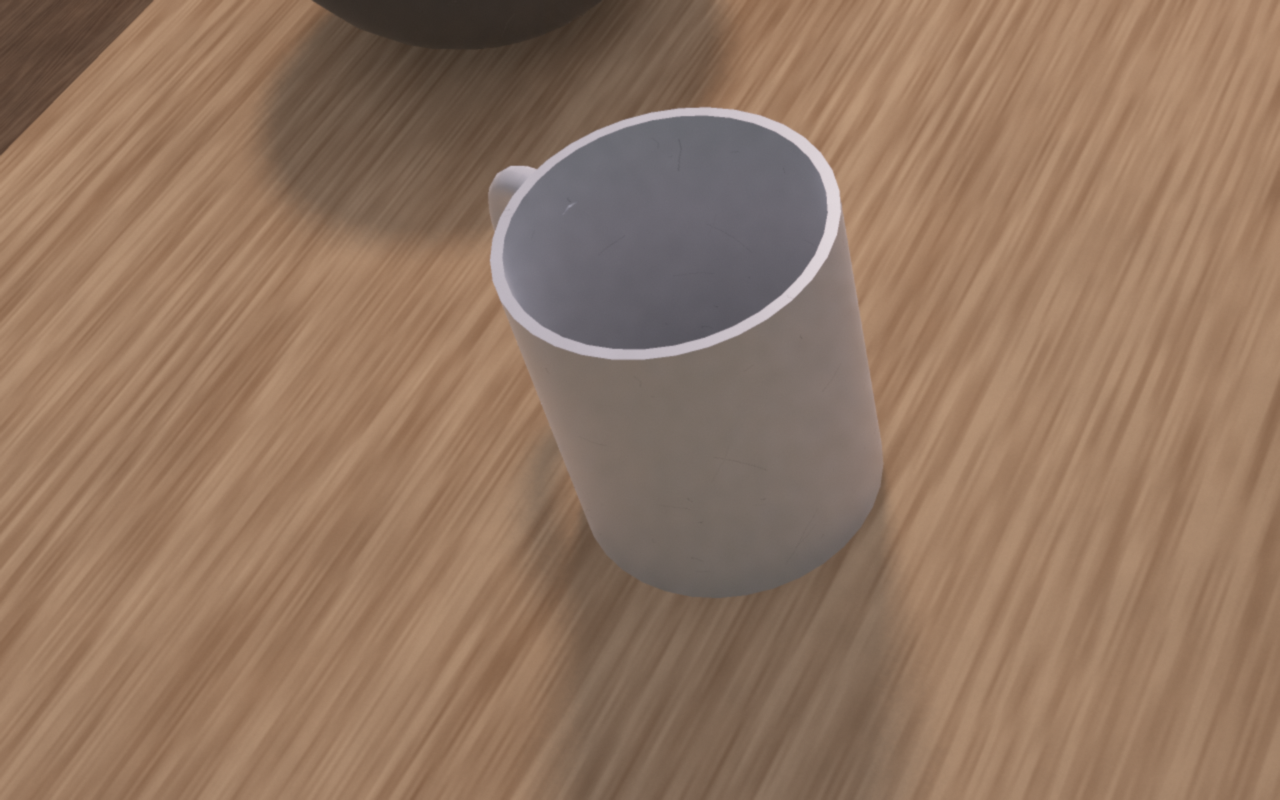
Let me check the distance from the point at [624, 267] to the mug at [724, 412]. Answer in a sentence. The actual distance between the point at [624, 267] and the mug at [724, 412] is close to 8.3 cm.
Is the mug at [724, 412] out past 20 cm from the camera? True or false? true
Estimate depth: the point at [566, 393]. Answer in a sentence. The range from the camera to the point at [566, 393] is 39.5 cm.
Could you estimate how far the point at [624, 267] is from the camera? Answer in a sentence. Seen from the camera, the point at [624, 267] lies at a depth of 45.7 cm.
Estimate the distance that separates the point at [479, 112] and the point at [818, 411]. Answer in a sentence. The 3D distance between the point at [479, 112] and the point at [818, 411] comes to 24.1 cm.
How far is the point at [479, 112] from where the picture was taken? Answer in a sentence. From the viewpoint of this photo, the point at [479, 112] is 59.7 cm away.
